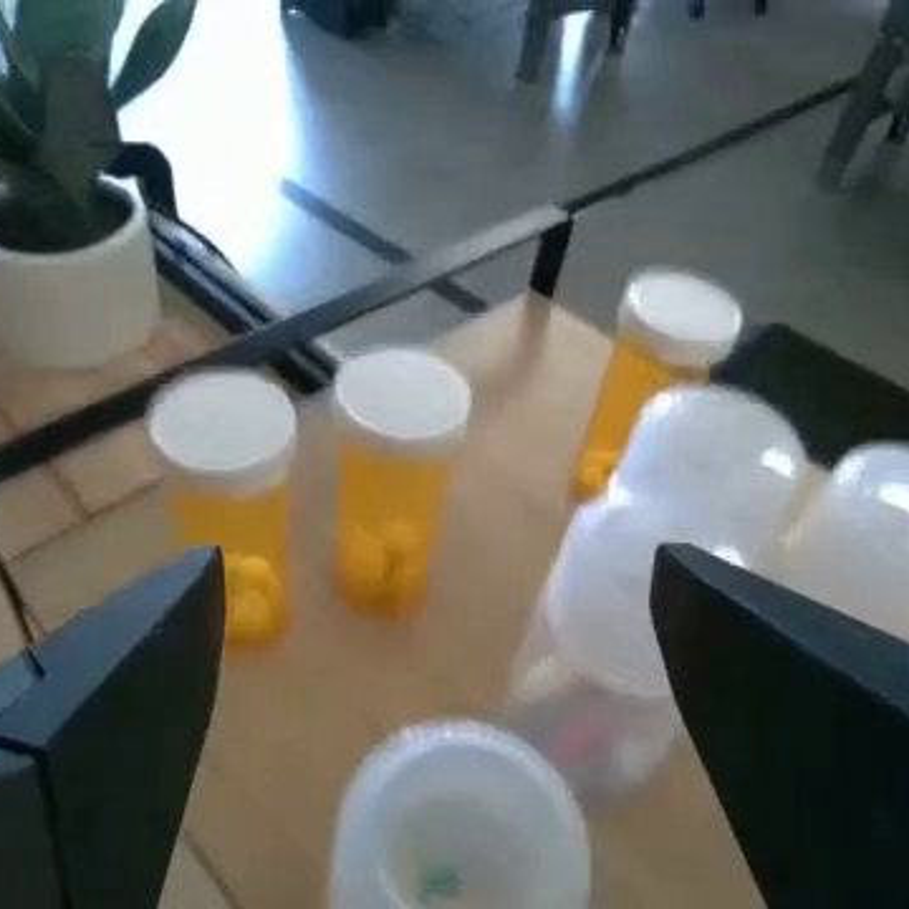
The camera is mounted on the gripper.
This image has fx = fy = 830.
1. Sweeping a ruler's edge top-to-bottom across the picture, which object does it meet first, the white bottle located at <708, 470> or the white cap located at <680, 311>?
the white cap
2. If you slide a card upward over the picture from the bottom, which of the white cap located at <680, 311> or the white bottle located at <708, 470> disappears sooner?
the white bottle
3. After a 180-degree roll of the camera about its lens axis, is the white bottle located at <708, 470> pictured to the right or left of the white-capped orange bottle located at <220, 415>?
left
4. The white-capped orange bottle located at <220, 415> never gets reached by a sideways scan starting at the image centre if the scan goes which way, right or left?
right
